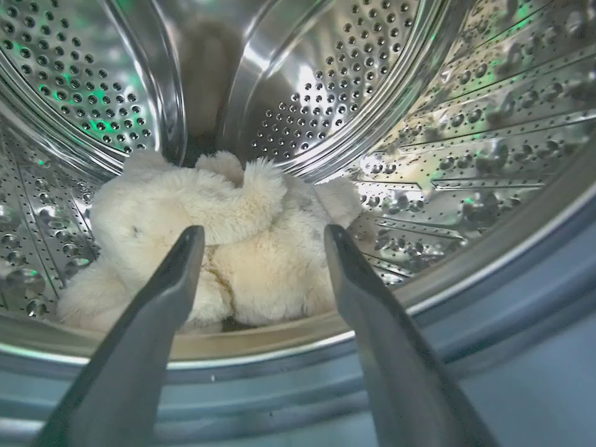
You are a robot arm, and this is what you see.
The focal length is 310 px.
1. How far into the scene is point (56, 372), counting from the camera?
122 mm, roughly.
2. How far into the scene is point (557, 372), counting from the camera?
108 mm, roughly.
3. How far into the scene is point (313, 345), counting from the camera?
155 mm, roughly.
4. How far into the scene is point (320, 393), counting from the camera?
140 mm, roughly.
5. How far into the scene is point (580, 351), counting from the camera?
106 mm, roughly.
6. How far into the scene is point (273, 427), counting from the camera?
131 mm, roughly.
